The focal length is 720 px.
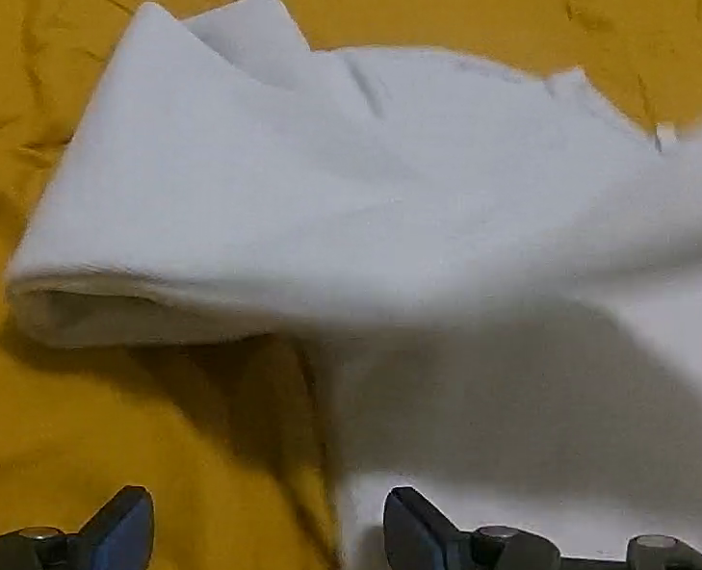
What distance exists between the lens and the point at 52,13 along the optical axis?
0.280 metres

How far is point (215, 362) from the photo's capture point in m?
0.200

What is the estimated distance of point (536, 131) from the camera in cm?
39.4

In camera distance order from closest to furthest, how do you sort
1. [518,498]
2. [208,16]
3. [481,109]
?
[518,498] < [208,16] < [481,109]

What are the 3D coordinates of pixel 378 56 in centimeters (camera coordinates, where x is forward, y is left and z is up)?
(36.8, -1.7, 12.1)

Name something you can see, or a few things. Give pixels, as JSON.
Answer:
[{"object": "white shirt", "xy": [602, 421]}]

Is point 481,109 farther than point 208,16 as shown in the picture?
Yes

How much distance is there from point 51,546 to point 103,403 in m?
0.080

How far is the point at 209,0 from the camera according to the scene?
34.1 centimetres

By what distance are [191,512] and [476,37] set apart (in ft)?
1.257

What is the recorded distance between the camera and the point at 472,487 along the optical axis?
200 millimetres

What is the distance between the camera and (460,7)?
1.573 feet

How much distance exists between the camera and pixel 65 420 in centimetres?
16.4

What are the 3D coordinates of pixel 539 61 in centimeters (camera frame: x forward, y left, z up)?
(46.9, -13.2, 15.4)

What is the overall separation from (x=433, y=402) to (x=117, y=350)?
0.095 m

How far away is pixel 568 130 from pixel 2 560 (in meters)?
0.398

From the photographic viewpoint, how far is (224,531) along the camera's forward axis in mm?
160

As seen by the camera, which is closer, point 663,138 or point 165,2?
point 165,2
